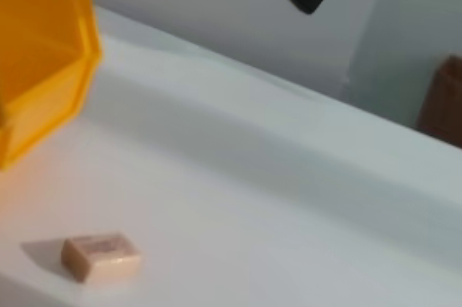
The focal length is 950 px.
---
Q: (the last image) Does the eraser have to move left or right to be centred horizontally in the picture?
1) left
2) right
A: 2
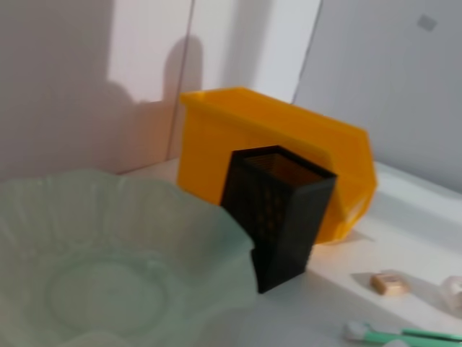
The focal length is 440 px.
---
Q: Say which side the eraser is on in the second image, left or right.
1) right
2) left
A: 1
